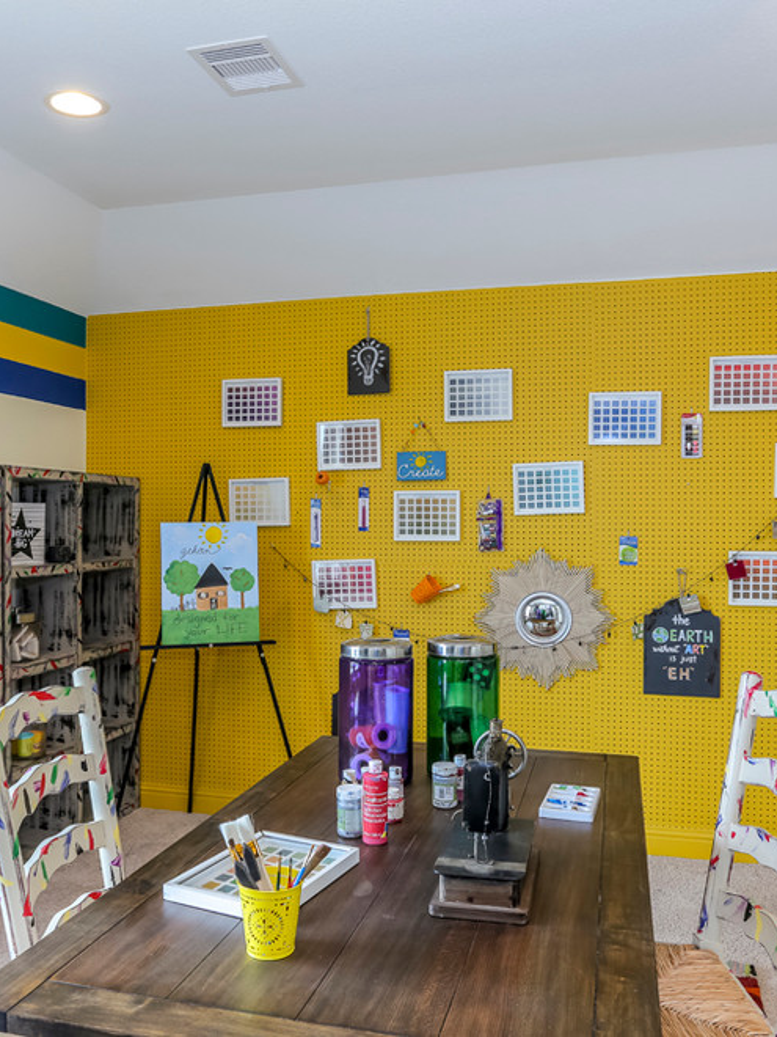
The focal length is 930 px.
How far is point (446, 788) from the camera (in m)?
2.11
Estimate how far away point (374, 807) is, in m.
1.89
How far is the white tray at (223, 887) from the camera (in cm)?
168.3
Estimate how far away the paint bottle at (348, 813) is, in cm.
192.0
